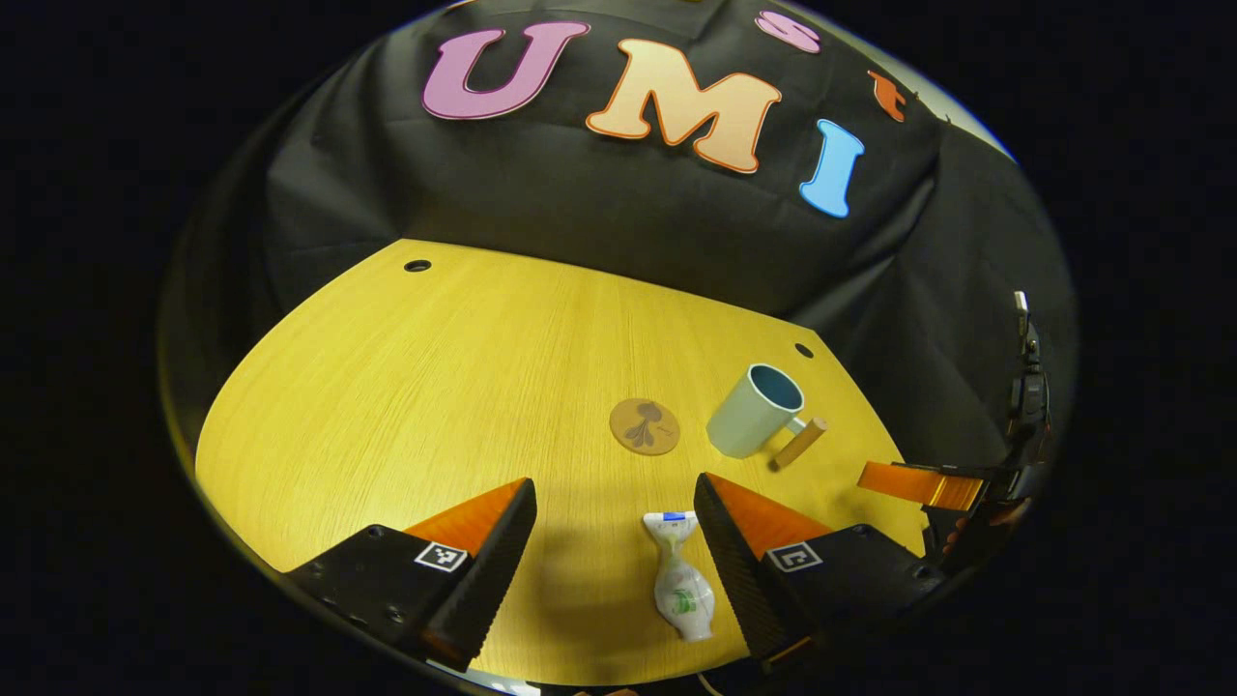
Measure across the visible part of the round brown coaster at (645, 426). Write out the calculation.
True span ≈ 8.0 cm
Opposite edges: (610, 417), (680, 437)
Apparent span = √((680 - 610)² + (437 - 417)²) = 73 px
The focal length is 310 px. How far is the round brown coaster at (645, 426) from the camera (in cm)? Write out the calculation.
Depth = focal length · true span / apparent span = 310 · 8.0 / 73 = 34.0 cm
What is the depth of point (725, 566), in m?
0.085
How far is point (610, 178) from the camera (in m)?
0.488
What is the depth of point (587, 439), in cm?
29.5
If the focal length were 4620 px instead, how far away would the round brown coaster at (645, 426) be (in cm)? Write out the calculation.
Depth = focal length · true span / apparent span = 4620 · 8.0 / 73 = 506.3 cm
